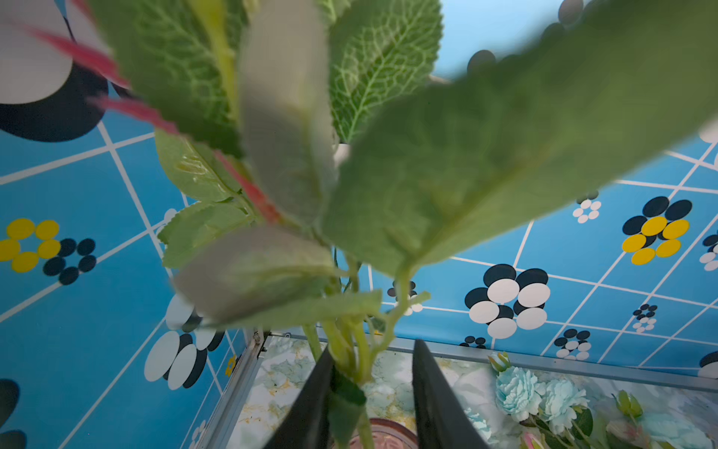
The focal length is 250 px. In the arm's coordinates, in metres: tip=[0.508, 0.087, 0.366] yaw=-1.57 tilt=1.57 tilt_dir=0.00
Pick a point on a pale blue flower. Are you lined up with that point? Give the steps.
Pale blue flower: pixel (519, 388)
Where the gripper would land if lowered straight down: (371, 353)
Error right in the picture ≈ 0.262 m
Error up in the picture ≈ 0.165 m, after correcting for the viewing angle (in raw pixels, the point is below the landing spot)
Picture right, in the arm's axes = (cos(yaw), sin(yaw)) = (cos(-1.57), sin(-1.57)) = (0.001, -1.000)
Picture up, in the arm's axes = (-sin(yaw), cos(yaw)) = (1.000, 0.001)
Move = error right × picture right + error up × picture up = 0.262 × (0.001, -1.000) + 0.165 × (1.000, 0.001) = (0.165, -0.262) m
Target = tip + move = (0.508, 0.087) + (0.165, -0.262) = (0.673, -0.175) m
Distance to move = √(0.165² + (-0.262)²) = 0.310 m
Lined up (within 0.02 m)? 0.310 ≥ 0.02, so no
